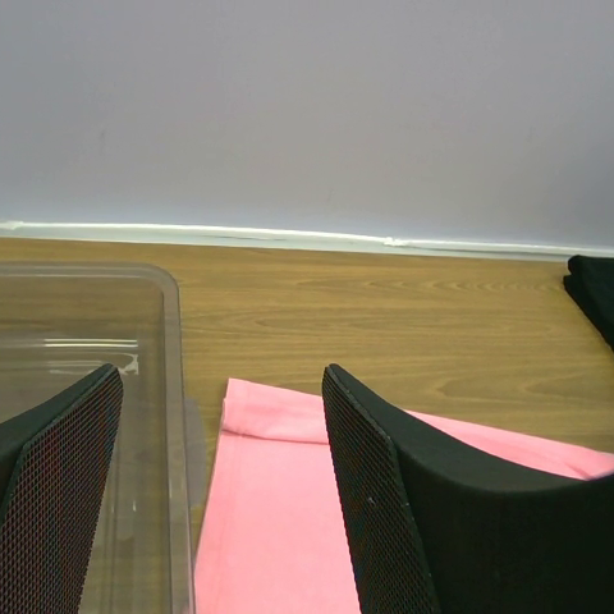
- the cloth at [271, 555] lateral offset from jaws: right: 0.032 m
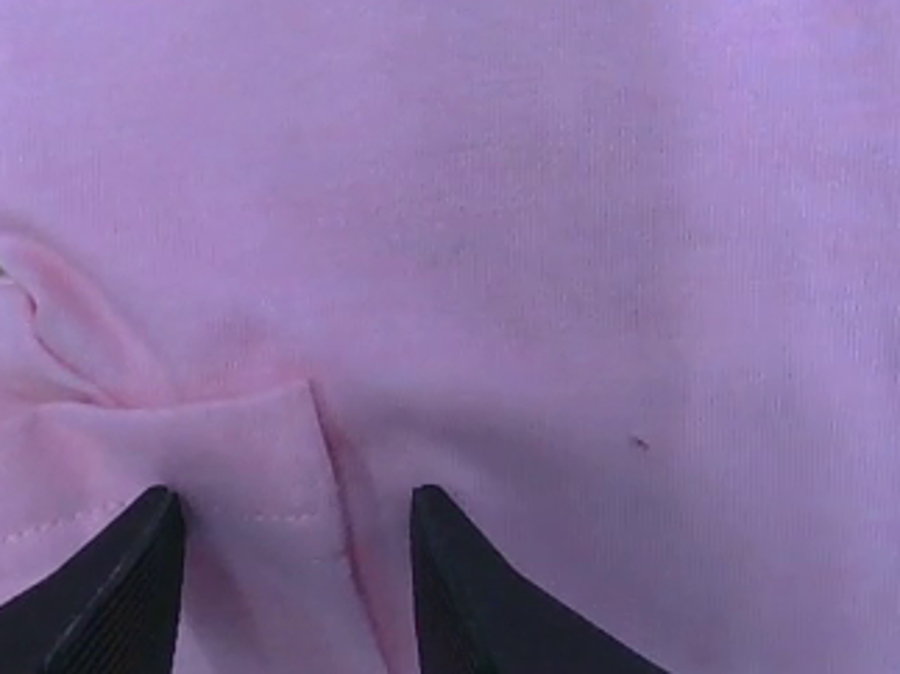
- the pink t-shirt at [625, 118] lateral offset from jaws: right: 0.040 m
